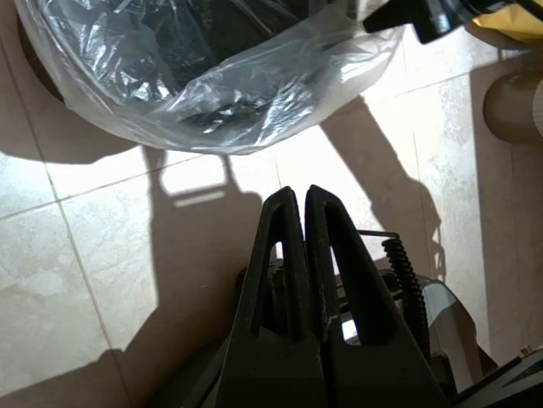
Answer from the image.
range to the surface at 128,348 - 61 cm
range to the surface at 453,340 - 58 cm
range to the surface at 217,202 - 66 cm
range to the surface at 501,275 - 108 cm
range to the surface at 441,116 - 91 cm
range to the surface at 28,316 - 54 cm
